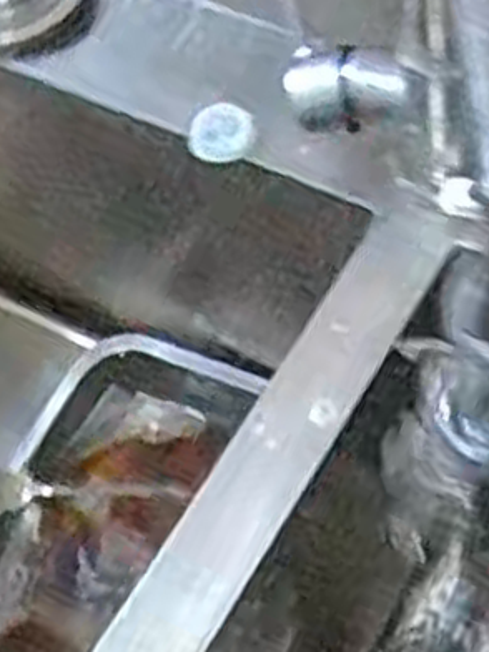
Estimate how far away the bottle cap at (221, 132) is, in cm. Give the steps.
Edges: (186, 133), (256, 133)
Physical span ~ 3.5 cm
Apparent span = 256 - 186 = 70 px
Focal length ~ 1170 px
Distance from the camera = focal length * physical span / apparent span = 1170 * 3.5 / 70 = 58.5 cm
